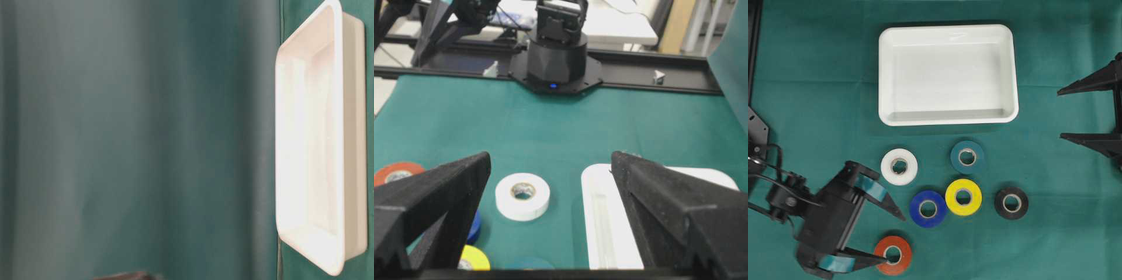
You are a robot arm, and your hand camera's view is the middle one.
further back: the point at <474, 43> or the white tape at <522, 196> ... The point at <474, 43>
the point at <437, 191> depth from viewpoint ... 0.102 m
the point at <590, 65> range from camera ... 0.827 m
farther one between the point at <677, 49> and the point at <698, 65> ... The point at <677, 49>
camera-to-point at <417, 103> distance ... 0.698 m
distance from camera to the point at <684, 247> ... 0.087 m
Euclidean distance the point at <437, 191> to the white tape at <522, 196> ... 0.435 m
